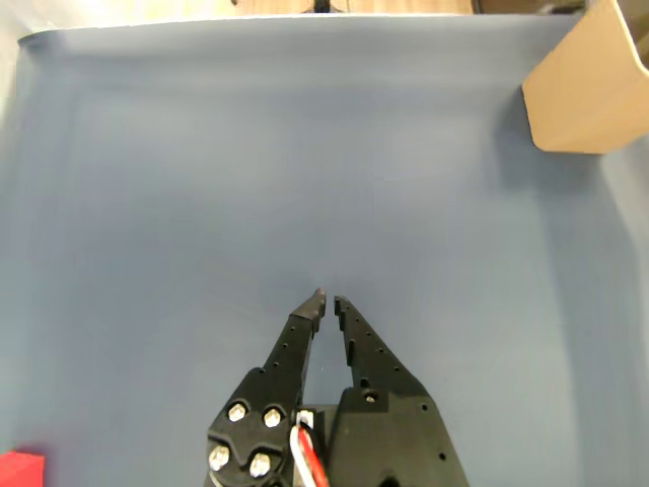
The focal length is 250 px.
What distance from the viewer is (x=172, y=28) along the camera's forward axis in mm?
263

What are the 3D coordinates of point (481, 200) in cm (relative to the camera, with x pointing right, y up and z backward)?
(13.9, 3.7, -21.0)

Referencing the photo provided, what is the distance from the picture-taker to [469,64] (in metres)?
0.246

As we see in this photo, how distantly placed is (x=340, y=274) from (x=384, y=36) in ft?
0.832

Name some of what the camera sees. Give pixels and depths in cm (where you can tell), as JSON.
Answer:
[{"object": "container", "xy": [589, 92], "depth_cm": 17.5}, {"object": "red cube", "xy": [19, 469]}]

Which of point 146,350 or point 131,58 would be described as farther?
point 131,58

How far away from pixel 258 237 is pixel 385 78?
20.0 centimetres

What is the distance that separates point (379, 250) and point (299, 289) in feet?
0.234

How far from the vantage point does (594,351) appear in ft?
0.585

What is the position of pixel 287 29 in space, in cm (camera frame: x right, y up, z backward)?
(-3.1, 22.6, -26.1)

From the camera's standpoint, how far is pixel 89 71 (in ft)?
0.822

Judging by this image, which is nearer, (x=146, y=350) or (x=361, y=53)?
(x=146, y=350)

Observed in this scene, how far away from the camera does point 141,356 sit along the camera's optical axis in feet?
0.594

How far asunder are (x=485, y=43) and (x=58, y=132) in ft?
1.419

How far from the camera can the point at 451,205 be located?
0.210 m

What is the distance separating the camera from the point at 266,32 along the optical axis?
0.855ft

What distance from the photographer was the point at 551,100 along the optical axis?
0.207 meters
